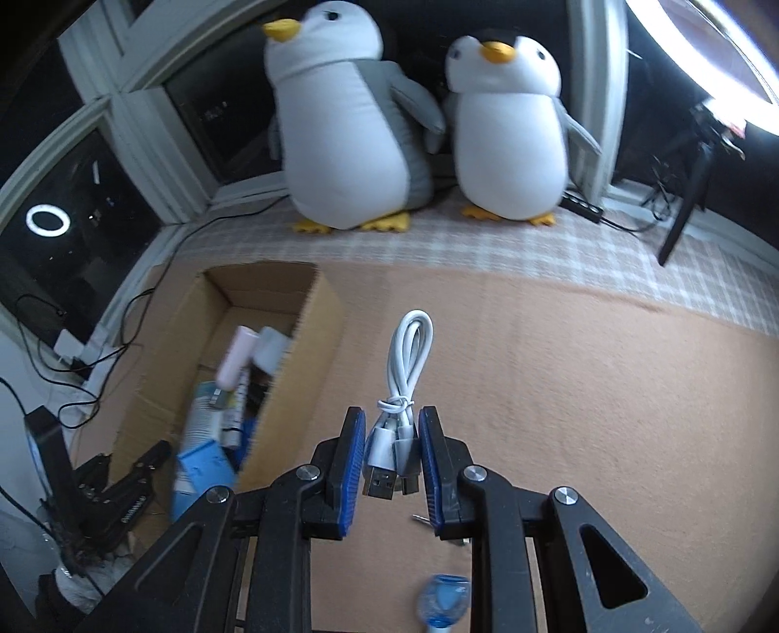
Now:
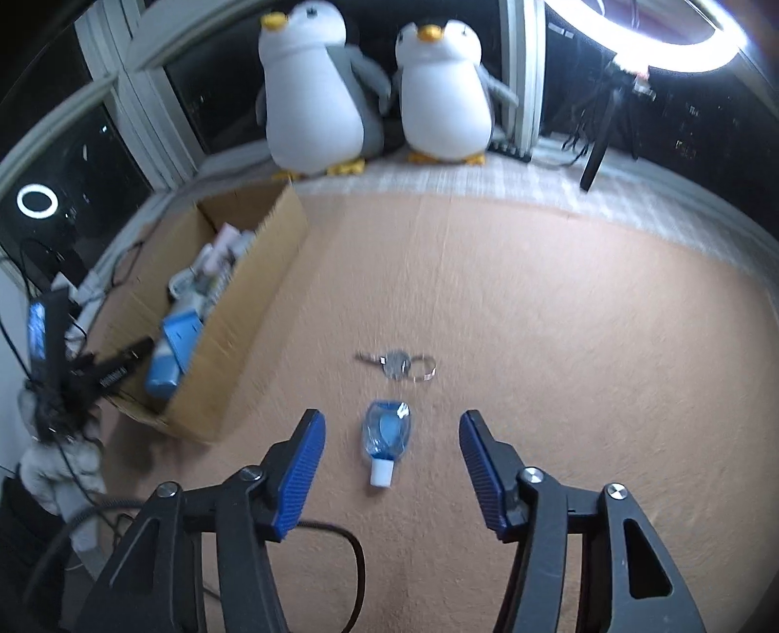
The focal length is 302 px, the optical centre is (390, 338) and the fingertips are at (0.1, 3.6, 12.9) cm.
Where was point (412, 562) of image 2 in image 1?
out of view
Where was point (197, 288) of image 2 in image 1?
[214, 404]
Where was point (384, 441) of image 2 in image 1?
[442, 606]
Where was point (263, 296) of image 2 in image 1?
[296, 425]
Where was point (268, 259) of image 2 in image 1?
[299, 378]
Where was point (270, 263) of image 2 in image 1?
[302, 382]
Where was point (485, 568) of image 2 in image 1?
out of view
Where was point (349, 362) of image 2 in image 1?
[404, 522]
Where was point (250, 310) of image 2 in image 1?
[282, 444]
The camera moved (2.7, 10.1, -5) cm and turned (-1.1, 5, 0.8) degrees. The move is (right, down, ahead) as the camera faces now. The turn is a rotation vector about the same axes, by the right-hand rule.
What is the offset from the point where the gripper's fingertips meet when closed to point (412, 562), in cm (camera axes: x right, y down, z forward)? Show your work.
In image 1: out of view, so can't triangulate
Depth by eye: about 15.1 cm
Right of the camera: about 1.4 cm
Down from the camera: about 14.0 cm
Offset = (right, down, depth) - fingertips = (1.4, 14.0, 15.1) - (0.1, 3.6, 12.9) = (1.3, 10.4, 2.2) cm
Would the fingertips close on that exact spot? no
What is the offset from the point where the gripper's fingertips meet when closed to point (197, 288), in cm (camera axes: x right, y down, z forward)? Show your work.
In image 1: (214, 404)
Lens distortion: too large to triangulate
Depth by eye: about 26.2 cm
Right of the camera: about -19.9 cm
Down from the camera: about -5.2 cm
Offset = (right, down, depth) - fingertips = (-19.9, -5.2, 26.2) - (0.1, 3.6, 12.9) = (-20.0, -8.8, 13.3) cm
Would the fingertips close on that exact spot? no
